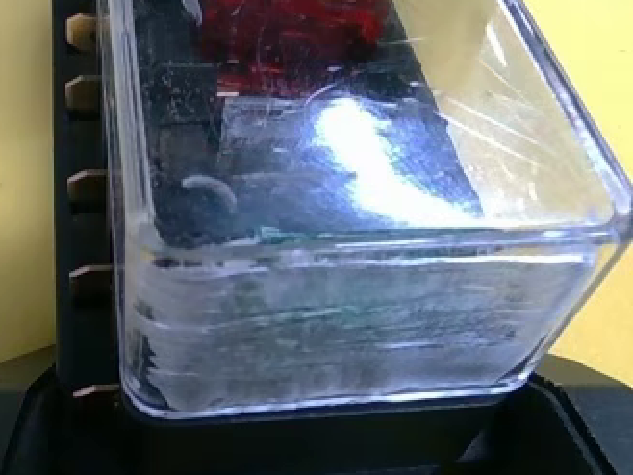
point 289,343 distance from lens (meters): 0.069
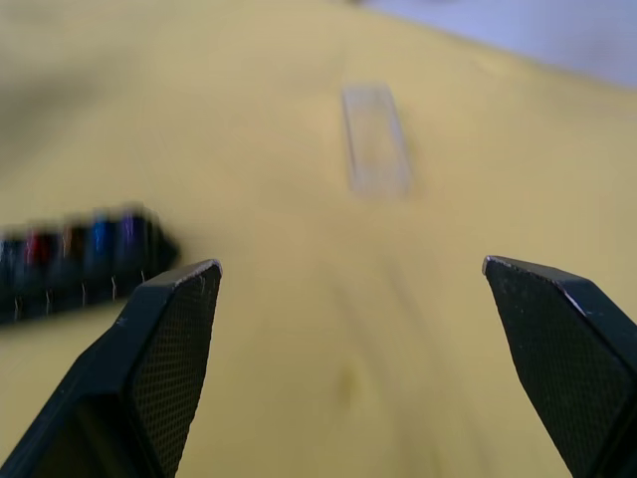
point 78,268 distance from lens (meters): 0.198
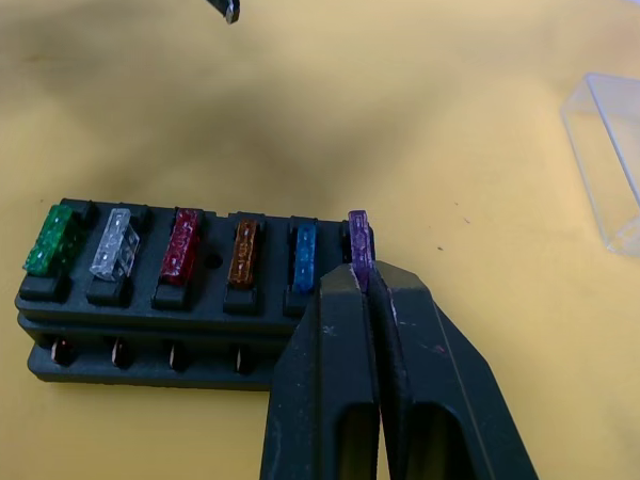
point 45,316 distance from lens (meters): 0.105
